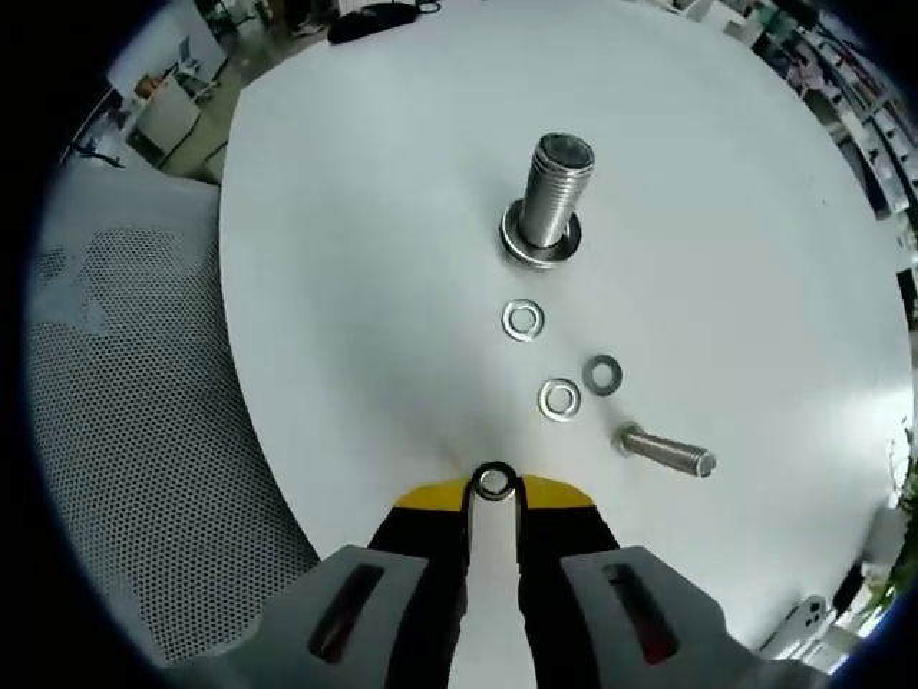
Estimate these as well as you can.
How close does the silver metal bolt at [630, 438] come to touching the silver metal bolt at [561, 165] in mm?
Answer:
86 mm.
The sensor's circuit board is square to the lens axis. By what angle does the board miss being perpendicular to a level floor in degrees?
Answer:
80 deg.
